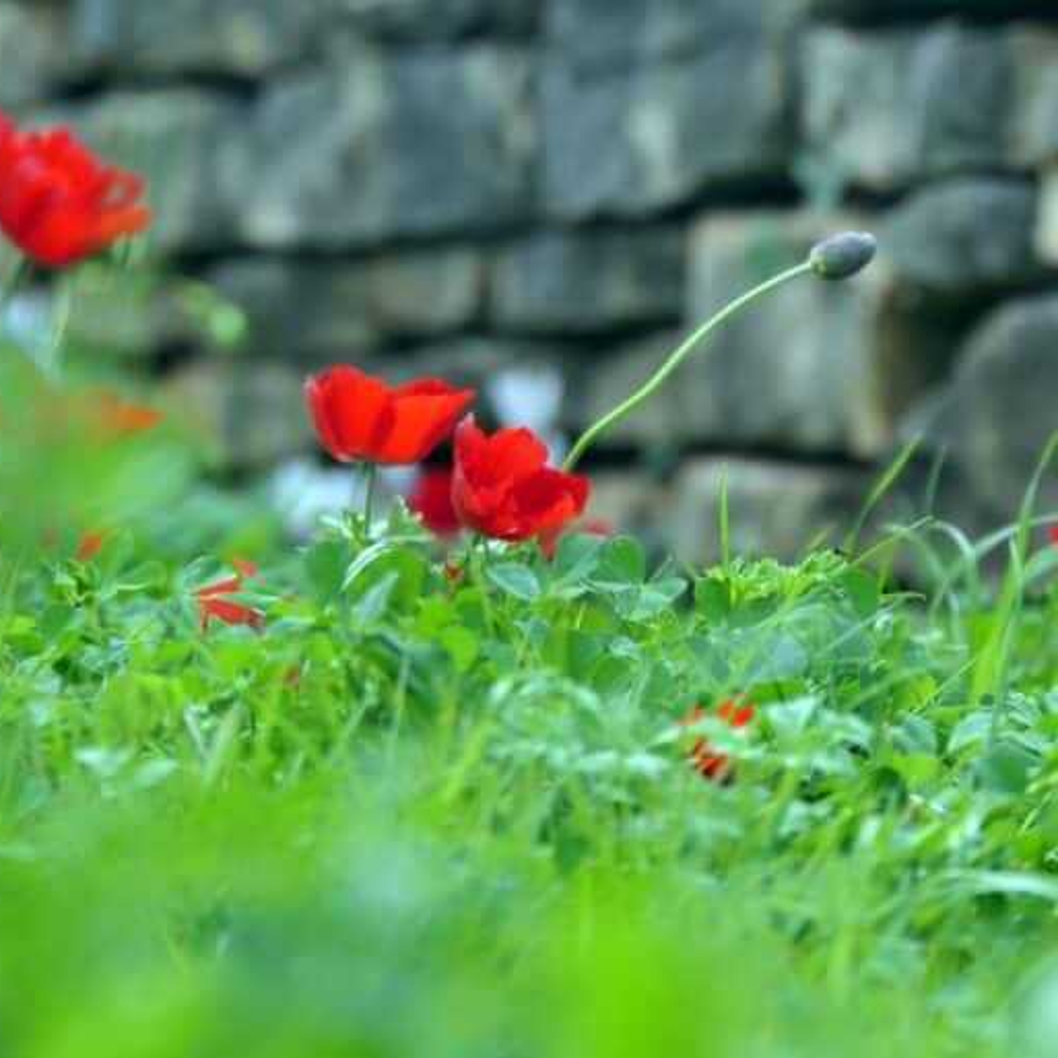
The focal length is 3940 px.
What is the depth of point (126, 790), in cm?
116.1
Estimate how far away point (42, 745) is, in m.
1.229
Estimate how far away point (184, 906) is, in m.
1.107
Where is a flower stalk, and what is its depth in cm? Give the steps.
Location: (815, 265)
Edge pixels: (564, 463), (861, 232)
Span in the image = √((861 - 564)² + (463 - 232)²) = 376 px
Physical span ≈ 13.1 cm
Distance from the camera = focal length · physical span / span in the image = 3940 · 13.1 / 376 = 137.3 cm
